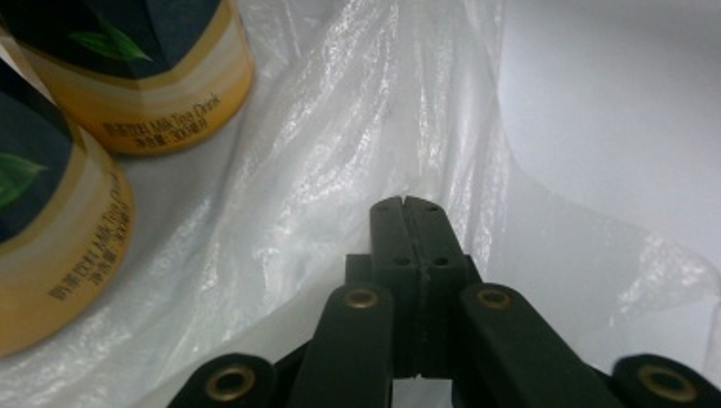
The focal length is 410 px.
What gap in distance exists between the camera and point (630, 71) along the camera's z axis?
6.17 inches

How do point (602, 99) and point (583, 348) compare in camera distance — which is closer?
point (583, 348)

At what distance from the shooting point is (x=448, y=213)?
0.380 ft

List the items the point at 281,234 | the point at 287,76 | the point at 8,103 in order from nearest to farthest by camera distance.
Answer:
the point at 8,103
the point at 281,234
the point at 287,76

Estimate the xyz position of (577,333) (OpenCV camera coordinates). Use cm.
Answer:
(5.1, 3.0, 9.5)

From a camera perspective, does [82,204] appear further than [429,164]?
No

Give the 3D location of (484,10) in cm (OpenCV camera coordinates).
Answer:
(5.0, -7.8, 16.5)

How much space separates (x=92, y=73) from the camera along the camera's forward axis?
0.323 ft

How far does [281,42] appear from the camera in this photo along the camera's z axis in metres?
0.16

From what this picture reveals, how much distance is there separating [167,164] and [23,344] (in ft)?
0.20

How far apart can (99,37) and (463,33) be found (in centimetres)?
12.3

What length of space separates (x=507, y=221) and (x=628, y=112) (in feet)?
0.25

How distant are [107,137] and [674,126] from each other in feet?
0.61

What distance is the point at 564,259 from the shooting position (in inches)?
4.16

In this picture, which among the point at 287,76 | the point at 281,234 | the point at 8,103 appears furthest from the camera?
the point at 287,76

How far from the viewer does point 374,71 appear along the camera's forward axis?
15.1 centimetres

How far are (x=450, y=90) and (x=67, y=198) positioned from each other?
0.12 metres

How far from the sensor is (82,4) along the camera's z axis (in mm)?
85

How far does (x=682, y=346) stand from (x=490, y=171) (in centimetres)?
6.3

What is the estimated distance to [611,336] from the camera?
94 mm

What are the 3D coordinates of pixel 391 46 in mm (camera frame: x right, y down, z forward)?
(12, -60, 157)

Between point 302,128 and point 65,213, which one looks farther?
point 302,128

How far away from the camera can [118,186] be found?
10.8 cm
